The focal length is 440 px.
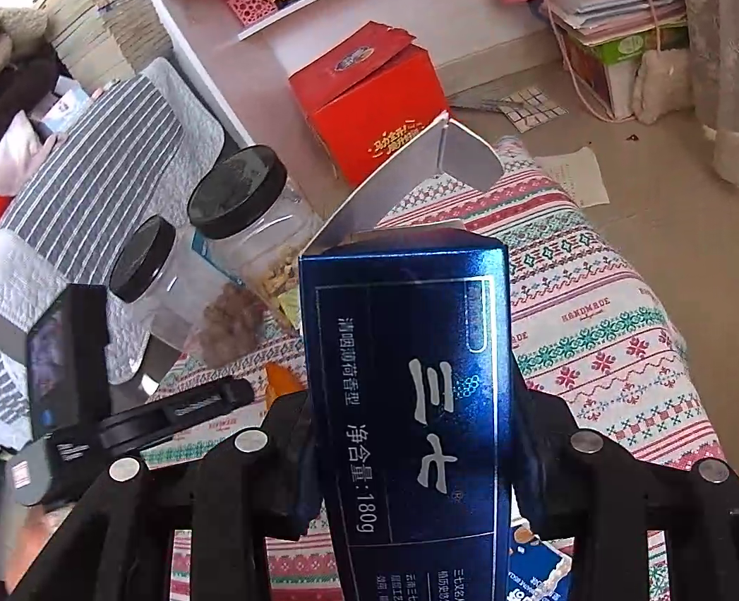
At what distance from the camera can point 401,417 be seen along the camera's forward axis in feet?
0.29

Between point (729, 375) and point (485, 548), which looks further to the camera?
point (729, 375)

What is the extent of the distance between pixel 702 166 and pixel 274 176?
2.443 ft

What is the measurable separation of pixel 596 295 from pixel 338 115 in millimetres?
597

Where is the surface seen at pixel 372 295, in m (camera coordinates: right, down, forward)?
(0.001, -0.001, 0.085)

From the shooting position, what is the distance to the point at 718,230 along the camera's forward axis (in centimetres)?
52.6

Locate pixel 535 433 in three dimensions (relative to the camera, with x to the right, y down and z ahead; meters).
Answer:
(0.034, 0.028, 0.083)

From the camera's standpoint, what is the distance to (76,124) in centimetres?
63.7

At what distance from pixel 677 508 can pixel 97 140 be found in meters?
0.87

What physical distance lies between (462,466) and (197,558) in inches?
2.27

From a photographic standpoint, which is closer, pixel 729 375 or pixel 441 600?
pixel 441 600

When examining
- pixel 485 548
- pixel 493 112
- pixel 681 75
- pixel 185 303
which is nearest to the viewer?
pixel 485 548

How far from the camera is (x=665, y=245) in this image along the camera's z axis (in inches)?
22.35

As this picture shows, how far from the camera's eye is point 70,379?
0.587 feet

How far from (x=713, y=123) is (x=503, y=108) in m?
0.51

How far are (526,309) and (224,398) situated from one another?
0.24 metres

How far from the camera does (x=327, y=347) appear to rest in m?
0.09

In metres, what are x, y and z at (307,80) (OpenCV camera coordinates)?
(-0.149, -0.481, 0.871)

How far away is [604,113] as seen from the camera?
2.585ft

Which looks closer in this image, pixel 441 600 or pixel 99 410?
pixel 441 600

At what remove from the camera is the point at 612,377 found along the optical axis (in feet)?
0.89

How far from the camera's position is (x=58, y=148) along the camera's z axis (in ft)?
1.92

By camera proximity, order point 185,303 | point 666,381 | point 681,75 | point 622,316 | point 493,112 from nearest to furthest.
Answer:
1. point 666,381
2. point 622,316
3. point 185,303
4. point 681,75
5. point 493,112
